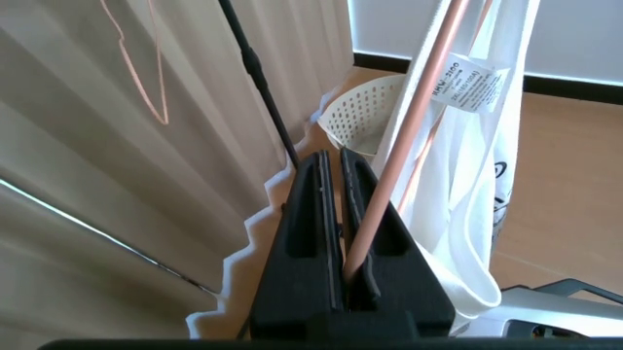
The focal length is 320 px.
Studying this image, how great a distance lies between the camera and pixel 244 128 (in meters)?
1.183

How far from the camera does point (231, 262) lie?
133.3 cm

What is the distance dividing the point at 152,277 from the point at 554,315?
1082 mm

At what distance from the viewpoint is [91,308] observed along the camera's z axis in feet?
2.697

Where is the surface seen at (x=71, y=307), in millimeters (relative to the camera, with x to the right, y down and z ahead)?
(-582, 328, 778)

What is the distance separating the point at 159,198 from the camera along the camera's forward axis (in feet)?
3.086

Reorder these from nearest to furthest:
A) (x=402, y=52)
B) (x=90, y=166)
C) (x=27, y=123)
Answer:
1. (x=27, y=123)
2. (x=90, y=166)
3. (x=402, y=52)

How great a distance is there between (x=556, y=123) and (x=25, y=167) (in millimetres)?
1717

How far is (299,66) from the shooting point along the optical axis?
54.11 inches

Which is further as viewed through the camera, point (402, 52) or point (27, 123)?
point (402, 52)

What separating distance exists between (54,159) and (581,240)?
1492 millimetres

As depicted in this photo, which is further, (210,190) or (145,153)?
(210,190)

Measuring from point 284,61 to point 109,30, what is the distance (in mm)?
686

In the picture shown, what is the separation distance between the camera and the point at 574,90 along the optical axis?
4.209 feet

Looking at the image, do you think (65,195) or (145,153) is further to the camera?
(145,153)

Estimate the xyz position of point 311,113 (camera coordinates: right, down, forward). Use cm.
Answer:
(2.4, -31.1, 158.2)

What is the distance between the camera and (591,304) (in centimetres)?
72.2

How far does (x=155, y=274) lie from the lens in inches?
38.54

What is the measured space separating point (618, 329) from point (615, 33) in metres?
1.025

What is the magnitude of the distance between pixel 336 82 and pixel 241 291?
3.740 ft

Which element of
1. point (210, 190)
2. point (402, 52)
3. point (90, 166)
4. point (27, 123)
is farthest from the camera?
point (402, 52)

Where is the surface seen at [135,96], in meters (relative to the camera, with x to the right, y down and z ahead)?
(-0.428, -0.197, 0.788)

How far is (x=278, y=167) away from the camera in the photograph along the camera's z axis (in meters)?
1.472
